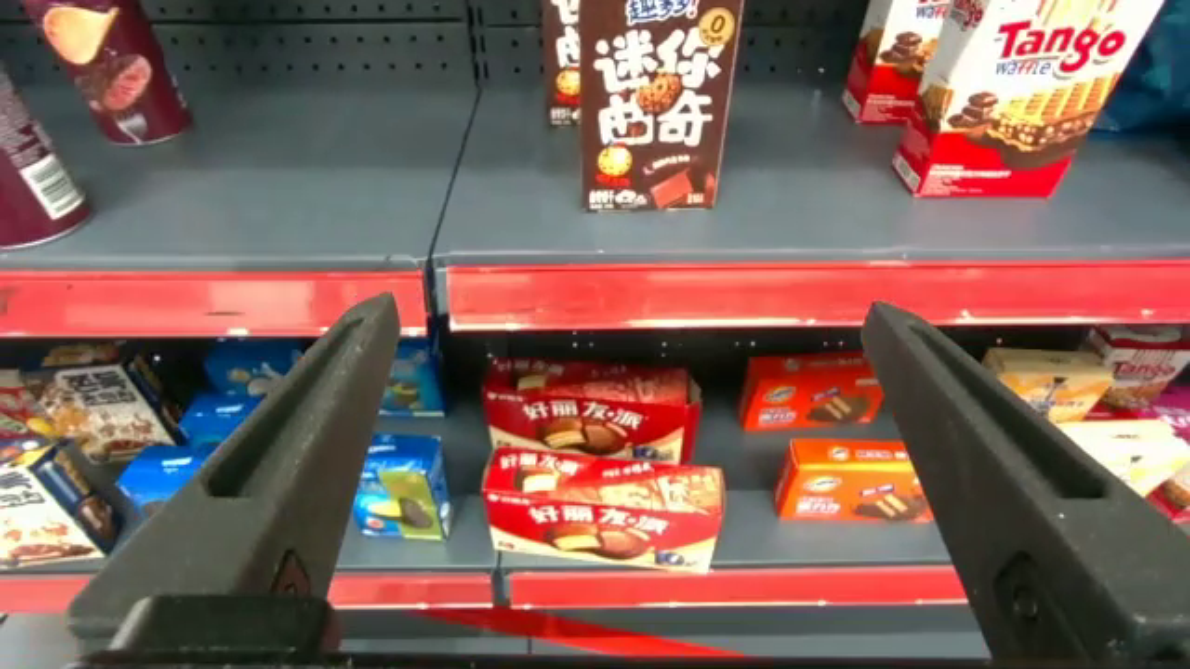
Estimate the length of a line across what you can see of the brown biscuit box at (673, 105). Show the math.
Actual size: about 9.2 cm
Edge pixels: (581, 105), (727, 105)
Size in the image = 727 - 581 = 146 px
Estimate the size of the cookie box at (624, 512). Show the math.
Actual size: about 23.9 cm
Edge pixels: (484, 499), (720, 522)
Size in the image = sqrt((720 - 484)^2 + (522 - 499)^2) = 237 px
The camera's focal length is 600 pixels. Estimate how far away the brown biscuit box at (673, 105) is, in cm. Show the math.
Distance from the camera = focal length * actual size / size in the image = 600 * 9.2 / 146 = 37.8 cm
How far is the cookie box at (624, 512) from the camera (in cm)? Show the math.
Distance from the camera = focal length * actual size / size in the image = 600 * 23.9 / 237 = 60.5 cm
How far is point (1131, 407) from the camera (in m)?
0.757
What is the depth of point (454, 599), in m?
0.663
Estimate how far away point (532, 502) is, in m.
0.604
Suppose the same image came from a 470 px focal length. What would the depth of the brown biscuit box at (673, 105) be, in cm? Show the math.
Distance from the camera = focal length * actual size / size in the image = 470 * 9.2 / 146 = 29.6 cm
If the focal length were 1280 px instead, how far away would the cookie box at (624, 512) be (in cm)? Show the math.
Distance from the camera = focal length * actual size / size in the image = 1280 * 23.9 / 237 = 129.1 cm
